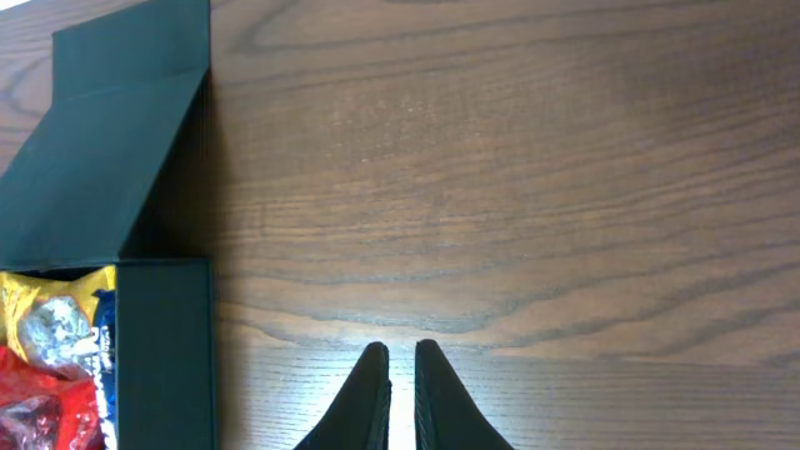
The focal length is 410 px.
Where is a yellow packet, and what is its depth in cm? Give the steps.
Position in the image: (48, 314)
Edge pixels: (58, 282), (63, 374)
Size in the image = sqrt((63 - 58)**2 + (374 - 282)**2) = 92 px
Physical size ~ 7.1 cm
Distance = focal length * physical size / size in the image = 410 * 7.1 / 92 = 31.6 cm
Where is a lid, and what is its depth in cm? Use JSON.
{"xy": [131, 55], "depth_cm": 37.2}
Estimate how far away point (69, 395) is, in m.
0.288
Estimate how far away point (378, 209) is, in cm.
28.7
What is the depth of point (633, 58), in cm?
23.9
